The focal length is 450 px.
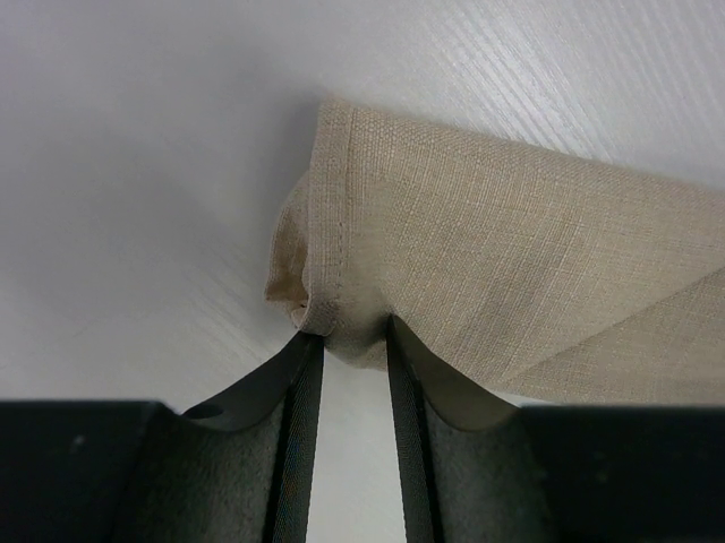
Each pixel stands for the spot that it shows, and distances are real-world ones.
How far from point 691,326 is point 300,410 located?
0.15 meters

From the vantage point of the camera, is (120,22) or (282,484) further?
(120,22)

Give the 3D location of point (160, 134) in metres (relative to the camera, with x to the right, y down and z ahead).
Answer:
(-0.060, -0.041, 0.130)

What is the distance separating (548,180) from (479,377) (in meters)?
0.07

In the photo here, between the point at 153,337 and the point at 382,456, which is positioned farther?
the point at 382,456

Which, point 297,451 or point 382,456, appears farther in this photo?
point 382,456

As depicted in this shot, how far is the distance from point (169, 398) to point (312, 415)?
0.08 m

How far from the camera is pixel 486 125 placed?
0.14 m

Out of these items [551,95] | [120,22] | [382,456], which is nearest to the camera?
[120,22]

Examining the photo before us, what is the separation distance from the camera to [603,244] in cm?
14.7

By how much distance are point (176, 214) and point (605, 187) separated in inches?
5.36

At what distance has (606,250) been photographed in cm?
14.7

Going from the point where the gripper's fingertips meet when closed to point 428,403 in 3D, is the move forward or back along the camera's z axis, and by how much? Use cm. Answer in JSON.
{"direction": "back", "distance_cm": 7.0}

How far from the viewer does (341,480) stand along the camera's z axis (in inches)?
7.11

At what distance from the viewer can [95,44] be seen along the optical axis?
4.76 inches

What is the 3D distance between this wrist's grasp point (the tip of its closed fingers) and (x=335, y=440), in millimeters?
53

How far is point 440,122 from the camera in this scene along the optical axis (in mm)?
139

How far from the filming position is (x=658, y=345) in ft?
0.53

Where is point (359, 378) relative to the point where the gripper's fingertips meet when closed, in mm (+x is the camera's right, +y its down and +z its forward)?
(1, 21, 17)

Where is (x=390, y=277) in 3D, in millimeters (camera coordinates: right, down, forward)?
(8, 1, 142)

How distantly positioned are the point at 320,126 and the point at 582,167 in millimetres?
84

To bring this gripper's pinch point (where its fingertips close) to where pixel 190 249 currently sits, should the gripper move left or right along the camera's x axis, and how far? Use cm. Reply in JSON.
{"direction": "left", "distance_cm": 5.3}

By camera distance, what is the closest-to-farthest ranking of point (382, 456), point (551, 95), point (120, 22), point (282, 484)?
point (282, 484), point (120, 22), point (551, 95), point (382, 456)

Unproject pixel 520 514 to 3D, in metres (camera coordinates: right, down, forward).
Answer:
(0.013, 0.021, 0.038)

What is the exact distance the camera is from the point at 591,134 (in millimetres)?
146

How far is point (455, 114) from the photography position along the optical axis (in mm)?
139
